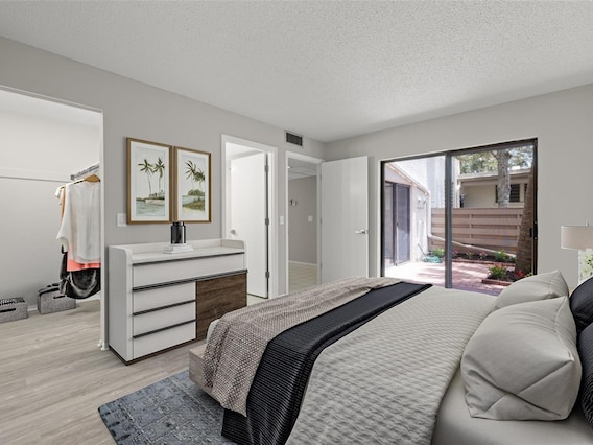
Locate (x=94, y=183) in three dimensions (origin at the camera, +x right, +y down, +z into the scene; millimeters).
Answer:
(-2365, -458, 3494)

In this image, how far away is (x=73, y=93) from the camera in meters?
2.62

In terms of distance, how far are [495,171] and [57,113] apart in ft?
18.5

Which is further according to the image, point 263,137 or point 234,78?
point 263,137

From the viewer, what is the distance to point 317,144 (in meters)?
5.27

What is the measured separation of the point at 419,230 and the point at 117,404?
13.6 ft

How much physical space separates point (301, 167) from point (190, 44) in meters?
4.35

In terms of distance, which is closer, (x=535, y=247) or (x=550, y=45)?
(x=550, y=45)

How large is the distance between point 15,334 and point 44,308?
26.6 inches

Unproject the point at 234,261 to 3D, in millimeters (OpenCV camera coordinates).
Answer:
(-679, 429, 3247)

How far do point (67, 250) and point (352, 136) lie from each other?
432 centimetres

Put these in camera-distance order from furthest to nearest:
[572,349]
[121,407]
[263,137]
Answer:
[263,137] → [121,407] → [572,349]

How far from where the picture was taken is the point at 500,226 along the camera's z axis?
12.4ft

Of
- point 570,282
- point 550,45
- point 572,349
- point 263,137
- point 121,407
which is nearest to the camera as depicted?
point 572,349

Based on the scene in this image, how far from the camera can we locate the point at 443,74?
281cm

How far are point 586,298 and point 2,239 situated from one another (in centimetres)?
557

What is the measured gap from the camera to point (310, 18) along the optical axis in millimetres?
2026

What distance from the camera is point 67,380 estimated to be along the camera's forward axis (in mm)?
2218

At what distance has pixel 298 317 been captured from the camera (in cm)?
171

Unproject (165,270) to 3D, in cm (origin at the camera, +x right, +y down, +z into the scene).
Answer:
(-118, 43, 268)

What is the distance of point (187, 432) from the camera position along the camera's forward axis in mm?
1646

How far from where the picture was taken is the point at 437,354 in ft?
3.93

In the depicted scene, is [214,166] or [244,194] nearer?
[214,166]
